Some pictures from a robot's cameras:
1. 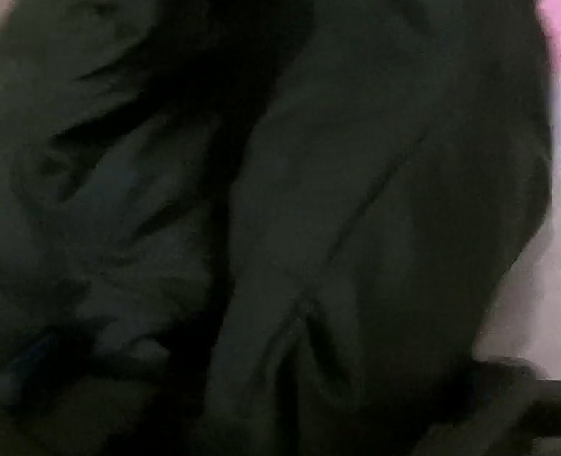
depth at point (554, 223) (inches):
8
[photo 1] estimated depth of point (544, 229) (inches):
8
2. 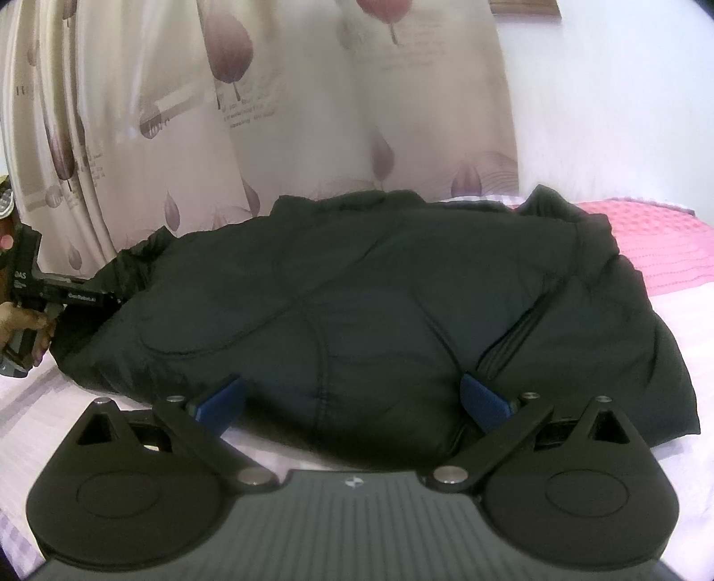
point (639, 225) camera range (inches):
12
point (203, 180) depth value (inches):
24
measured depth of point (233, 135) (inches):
21
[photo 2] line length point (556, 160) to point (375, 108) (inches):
12
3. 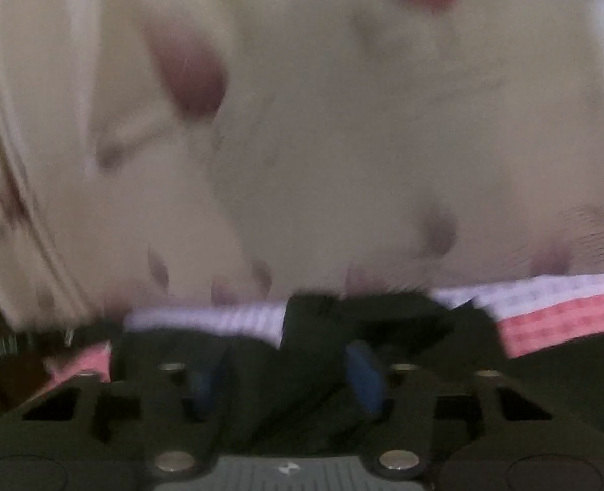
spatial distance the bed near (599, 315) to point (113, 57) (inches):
27
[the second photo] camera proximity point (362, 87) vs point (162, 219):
point (362, 87)
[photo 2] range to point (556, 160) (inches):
17
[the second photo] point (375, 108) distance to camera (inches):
18
